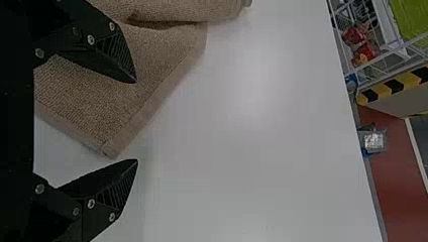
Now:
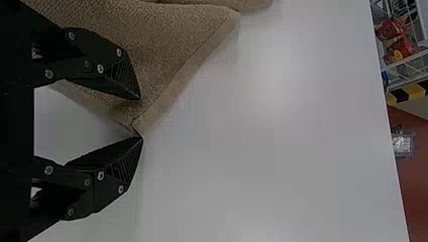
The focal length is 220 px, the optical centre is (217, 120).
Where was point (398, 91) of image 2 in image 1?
[368, 91]
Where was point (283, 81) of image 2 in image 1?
[254, 84]
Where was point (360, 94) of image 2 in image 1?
[326, 93]
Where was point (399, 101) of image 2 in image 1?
[370, 100]
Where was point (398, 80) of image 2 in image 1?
[366, 81]
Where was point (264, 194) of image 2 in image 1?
[243, 188]
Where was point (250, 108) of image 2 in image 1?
[225, 110]
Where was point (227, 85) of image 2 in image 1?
[202, 90]
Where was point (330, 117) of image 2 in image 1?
[300, 115]
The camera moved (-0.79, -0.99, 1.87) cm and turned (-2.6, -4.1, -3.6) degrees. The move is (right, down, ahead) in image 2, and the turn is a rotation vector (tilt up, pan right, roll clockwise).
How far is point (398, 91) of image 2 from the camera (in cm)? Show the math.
Same point in image 1: (368, 91)
Lens distortion: small
With the camera's turn undone = (368, 91) rotated by (2.6, 4.1, 3.6) degrees = (395, 90)
Parallax in x = 395 − 398 = -3 px, too small to triangulate
Depth ≈ 177.8 cm
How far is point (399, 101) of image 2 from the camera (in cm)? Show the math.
Same point in image 1: (370, 100)
Lens distortion: small
With the camera's turn undone = (370, 100) rotated by (2.6, 4.1, 3.6) degrees = (397, 99)
Parallax in x = 397 − 399 = -2 px, too small to triangulate
Depth ≈ 181.2 cm
